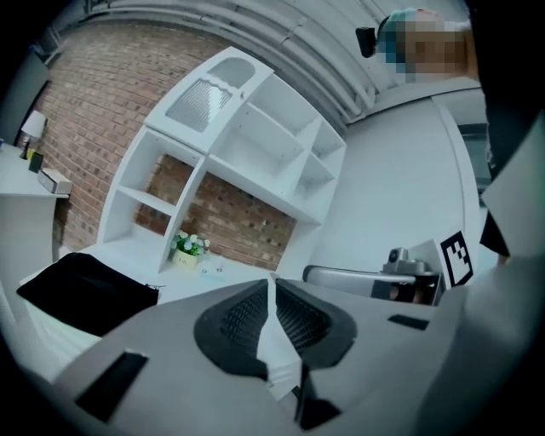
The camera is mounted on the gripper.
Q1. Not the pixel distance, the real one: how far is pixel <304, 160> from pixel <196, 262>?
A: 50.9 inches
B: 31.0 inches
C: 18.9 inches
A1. B

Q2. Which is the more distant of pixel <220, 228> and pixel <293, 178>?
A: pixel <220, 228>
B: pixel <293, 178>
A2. A

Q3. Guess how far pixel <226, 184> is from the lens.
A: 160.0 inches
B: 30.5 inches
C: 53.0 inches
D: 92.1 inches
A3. B

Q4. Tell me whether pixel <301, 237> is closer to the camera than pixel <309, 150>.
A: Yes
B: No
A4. B

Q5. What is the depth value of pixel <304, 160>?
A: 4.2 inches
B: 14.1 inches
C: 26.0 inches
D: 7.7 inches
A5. C

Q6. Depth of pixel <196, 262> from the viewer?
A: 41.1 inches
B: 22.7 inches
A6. B

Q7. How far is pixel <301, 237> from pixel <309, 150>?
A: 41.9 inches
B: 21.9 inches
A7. B

